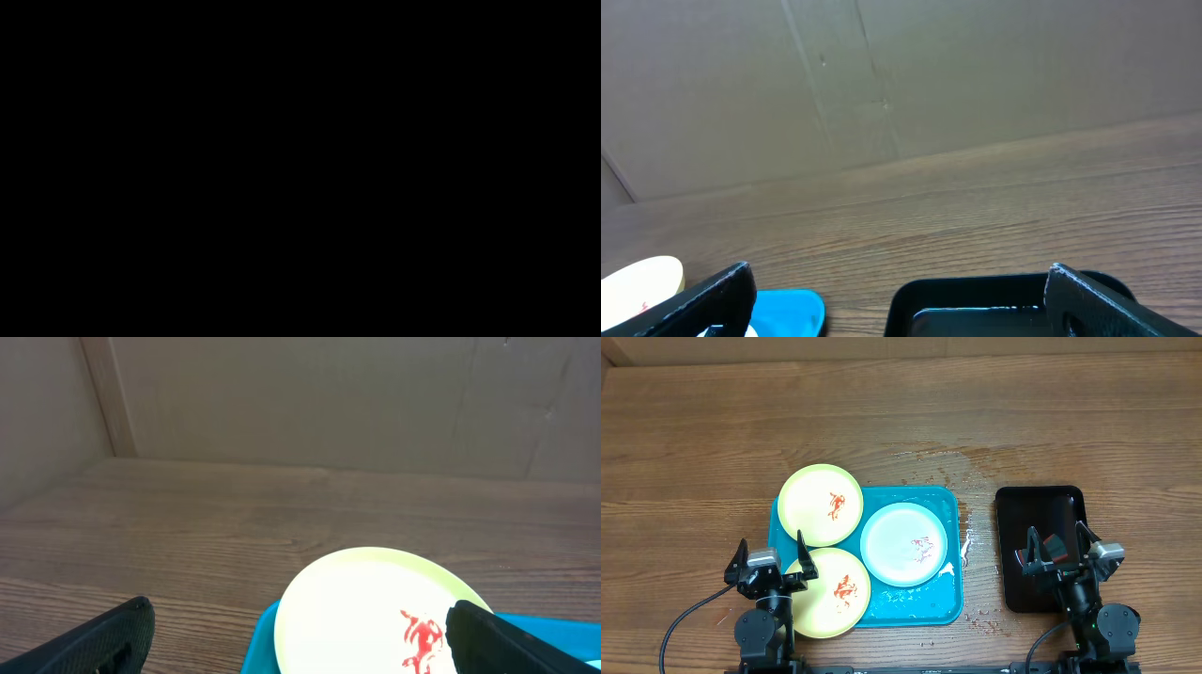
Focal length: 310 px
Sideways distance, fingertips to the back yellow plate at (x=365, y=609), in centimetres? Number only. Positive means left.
-6.0
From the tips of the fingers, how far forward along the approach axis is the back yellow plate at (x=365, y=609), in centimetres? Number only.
14.3
